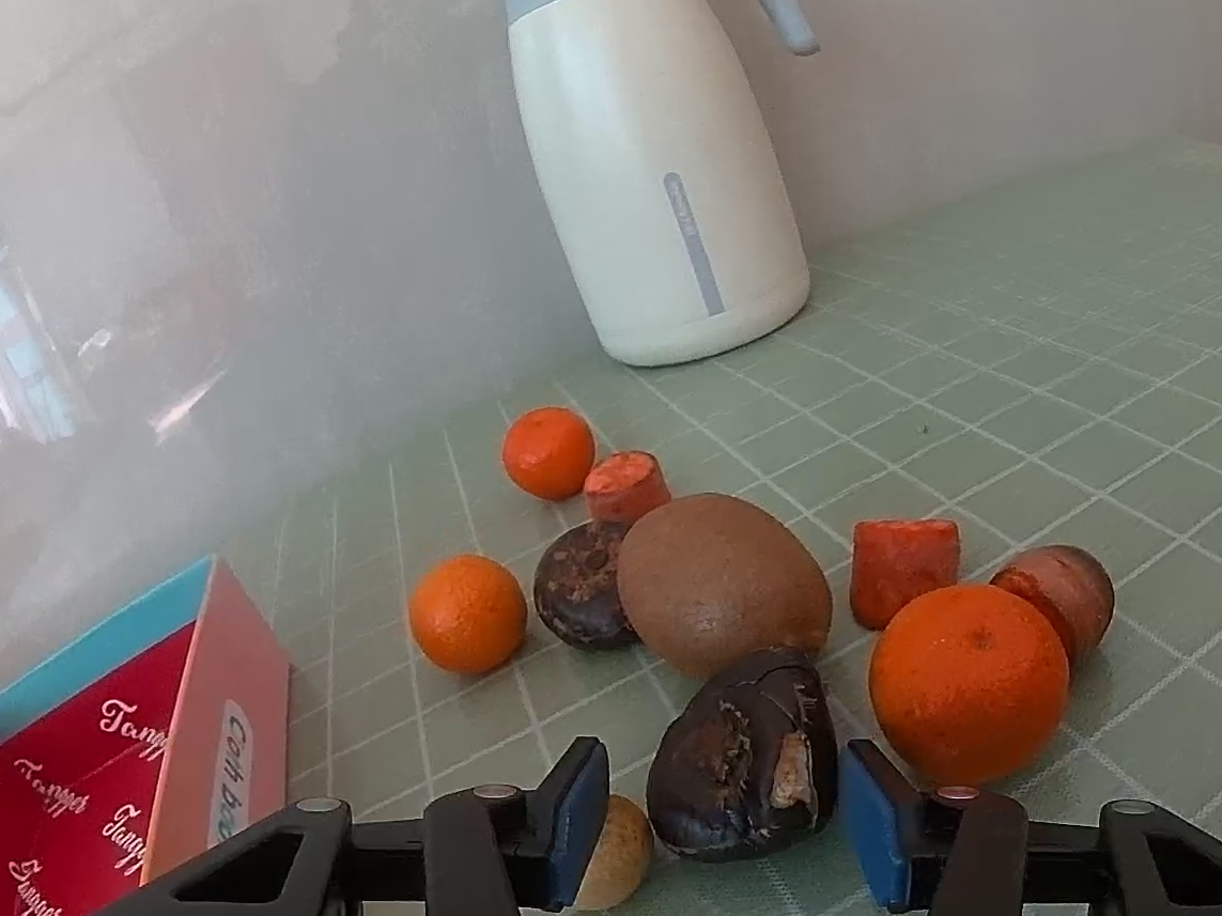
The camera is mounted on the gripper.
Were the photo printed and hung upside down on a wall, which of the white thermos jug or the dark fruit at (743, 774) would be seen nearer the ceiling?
the dark fruit

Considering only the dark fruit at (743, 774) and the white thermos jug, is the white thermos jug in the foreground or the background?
the background

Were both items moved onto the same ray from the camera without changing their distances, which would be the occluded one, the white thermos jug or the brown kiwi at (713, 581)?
the white thermos jug

